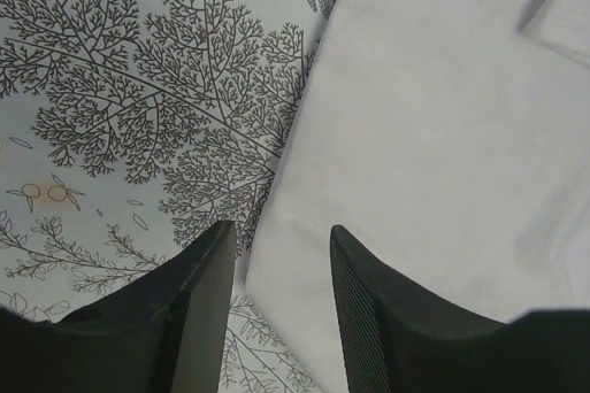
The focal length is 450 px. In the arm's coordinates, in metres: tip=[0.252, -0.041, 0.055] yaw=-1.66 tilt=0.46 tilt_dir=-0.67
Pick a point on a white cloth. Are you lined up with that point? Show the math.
White cloth: at (490, 163)
Going straight down, the gripper lands at: (253, 175)
Gap right in the image ~ 0.113 m
Gap up in the image ~ -0.007 m (measured parallel to the ground, though from here the point appears above the landing spot)
Image right, in the arm's axes = (cos(yaw), sin(yaw)) = (cos(-1.66), sin(-1.66)) = (-0.089, -0.996)
Image up, in the arm's axes = (-sin(yaw), cos(yaw)) = (0.996, -0.089)
Move = gap right * image right + gap up * image up = 0.113 * (-0.089, -0.996) + (-0.007) * (0.996, -0.089) = (-0.017, -0.112) m
Target = tip + move = (0.252, -0.041) + (-0.017, -0.112) = (0.235, -0.153) m
Distance to move = sqrt((-0.017)**2 + (-0.112)**2) = 0.113 m
Lined up (within 0.02 m)? 0.113 >= 0.02, so no
